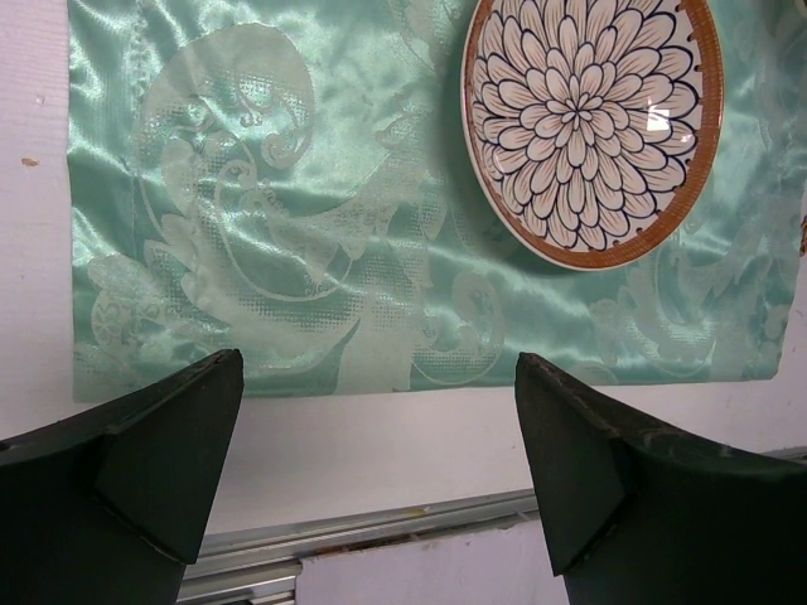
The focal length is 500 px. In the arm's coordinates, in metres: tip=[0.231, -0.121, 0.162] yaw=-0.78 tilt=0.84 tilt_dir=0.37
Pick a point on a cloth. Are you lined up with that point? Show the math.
Cloth: pixel (279, 201)
Spot straight below the gripper: (282, 304)
Gap right in the picture ~ 0.000 m
Gap up in the picture ~ 0.057 m
Picture right, in the arm's axes = (cos(yaw), sin(yaw)) = (cos(-0.78), sin(-0.78)) = (0.711, -0.703)
Picture up, in the arm's axes = (-sin(yaw), cos(yaw)) = (0.703, 0.711)
Move = gap right * picture right + gap up * picture up = 0.000 * (0.711, -0.703) + 0.057 * (0.703, 0.711) = (0.040, 0.041) m
Goal = tip + move = (0.231, -0.121) + (0.040, 0.041) = (0.271, -0.080) m
Length of the move = sqrt(0.040**2 + 0.041**2) = 0.057 m
Lined up (within 0.02 m)? 0.057 >= 0.02, so no
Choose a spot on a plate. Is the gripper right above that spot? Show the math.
Plate: pixel (593, 97)
Spot straight below the gripper: (282, 304)
Gap right in the picture ~ 0.206 m
Gap up in the picture ~ 0.130 m
Picture right, in the arm's axes = (cos(yaw), sin(yaw)) = (cos(-0.78), sin(-0.78)) = (0.711, -0.703)
Picture up, in the arm's axes = (-sin(yaw), cos(yaw)) = (0.703, 0.711)
Move = gap right * picture right + gap up * picture up = 0.206 * (0.711, -0.703) + 0.130 * (0.703, 0.711) = (0.238, -0.052) m
Goal = tip + move = (0.231, -0.121) + (0.238, -0.052) = (0.469, -0.173) m
Length of the move = sqrt(0.238**2 + (-0.052)**2) = 0.244 m
Lined up (within 0.02 m)? 0.244 >= 0.02, so no
